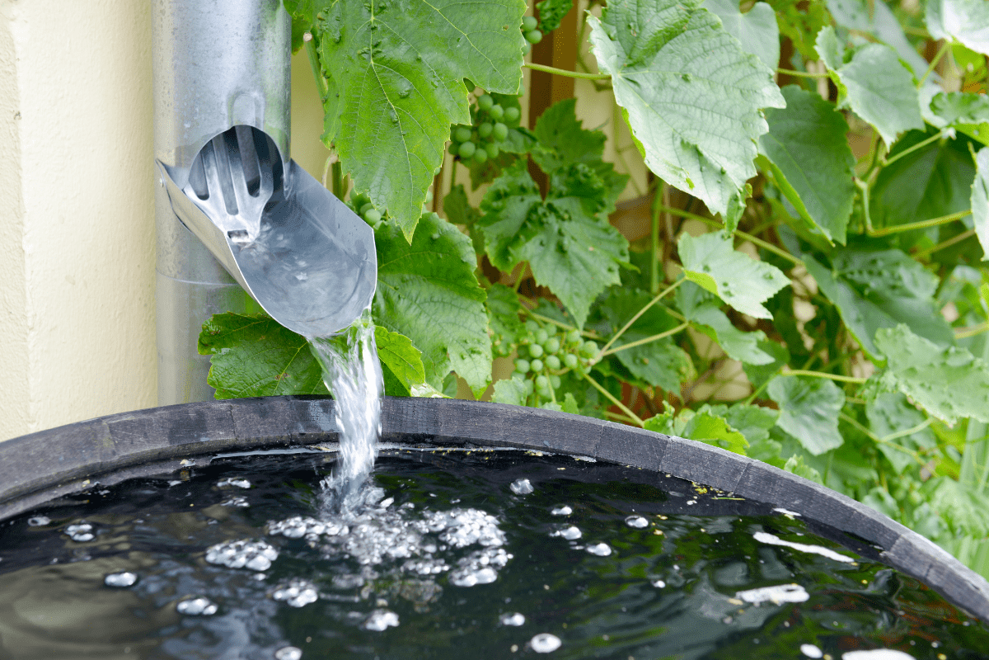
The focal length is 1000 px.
Q: How far is the surface at column 902, row 112 to the metal water scoop located at column 276, row 232?
[A] 284 cm
[B] 88 cm
[C] 49 cm
[D] 159 cm
A: C
Q: How far away does the green grape leaf located at column 433, row 300 sit from the point where this was shot?
[A] 254 cm
[B] 126 cm
[C] 63 cm
A: C
Q: Taking depth into account, what's the distance between the green grape leaf located at column 433, row 300 and the grape cluster located at column 550, row 357?
[A] 17 cm
[B] 36 cm
A: A
Q: Answer this for the image: the surface at column 87, row 388 closer to the camera than the grape cluster located at column 550, row 357?
[A] Yes
[B] No
A: A
Q: Can you tell how far the metal water scoop located at column 276, row 232 is from the camera?
[A] 119 cm
[B] 30 cm
[C] 235 cm
[D] 60 cm
A: D
